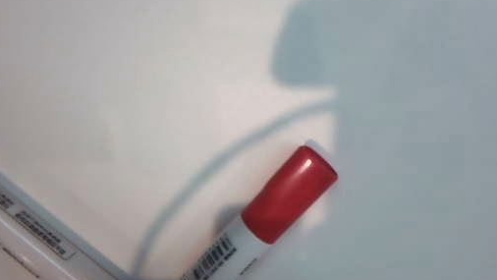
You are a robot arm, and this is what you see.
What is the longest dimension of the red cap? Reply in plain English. I make the red cap about 0.032 metres.
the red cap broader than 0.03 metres no
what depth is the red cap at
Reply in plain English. The camera is 0.136 metres from the red cap.
